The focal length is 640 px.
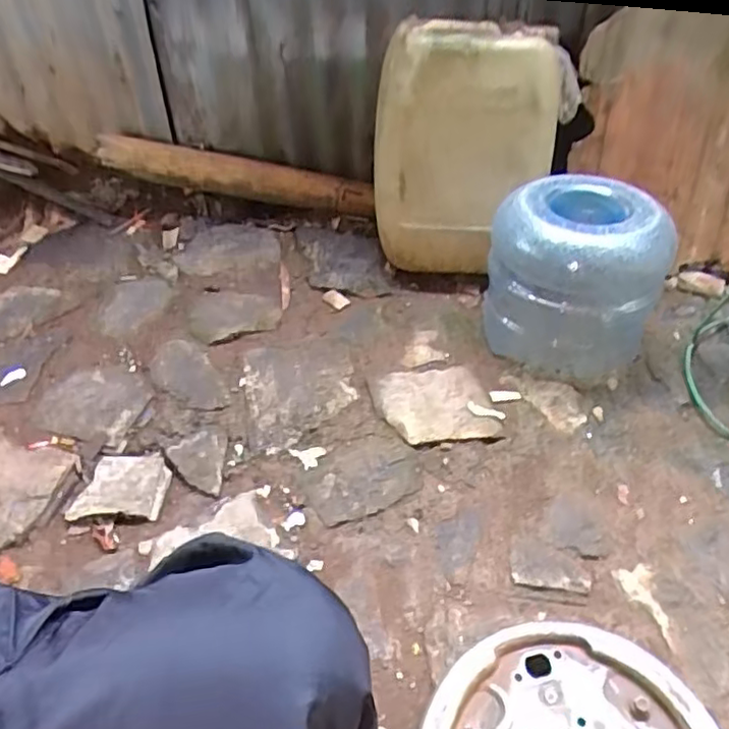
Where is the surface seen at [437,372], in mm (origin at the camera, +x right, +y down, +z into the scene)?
(115, 12, 1010)

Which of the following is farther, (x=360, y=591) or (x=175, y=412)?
(x=175, y=412)

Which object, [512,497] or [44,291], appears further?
[44,291]

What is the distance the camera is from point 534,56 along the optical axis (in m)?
0.956

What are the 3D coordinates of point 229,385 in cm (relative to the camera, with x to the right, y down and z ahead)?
(-20.6, 3.2, 97.5)

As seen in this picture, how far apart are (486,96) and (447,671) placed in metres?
0.792

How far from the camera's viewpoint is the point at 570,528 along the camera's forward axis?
0.827 metres

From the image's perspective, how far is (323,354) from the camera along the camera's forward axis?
3.411ft

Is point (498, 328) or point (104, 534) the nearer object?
point (104, 534)

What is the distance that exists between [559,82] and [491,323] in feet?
1.248

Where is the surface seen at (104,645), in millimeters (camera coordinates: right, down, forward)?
(-111, 120, 273)

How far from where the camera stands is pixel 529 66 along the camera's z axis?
3.171 ft

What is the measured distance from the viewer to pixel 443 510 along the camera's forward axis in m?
0.856

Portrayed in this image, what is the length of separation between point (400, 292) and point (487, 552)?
1.643 ft

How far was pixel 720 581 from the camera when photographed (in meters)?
0.778

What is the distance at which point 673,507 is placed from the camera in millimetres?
846

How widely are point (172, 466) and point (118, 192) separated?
0.592m

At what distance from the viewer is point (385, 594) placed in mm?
785

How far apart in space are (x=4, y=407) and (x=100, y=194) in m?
0.458

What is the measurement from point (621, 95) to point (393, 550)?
824 millimetres

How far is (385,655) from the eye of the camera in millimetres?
734

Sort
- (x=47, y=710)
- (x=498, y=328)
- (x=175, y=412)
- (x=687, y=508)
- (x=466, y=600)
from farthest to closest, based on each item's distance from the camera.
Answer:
(x=498, y=328) > (x=175, y=412) > (x=687, y=508) > (x=466, y=600) > (x=47, y=710)

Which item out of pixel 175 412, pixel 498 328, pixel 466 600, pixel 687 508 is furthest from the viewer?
pixel 498 328
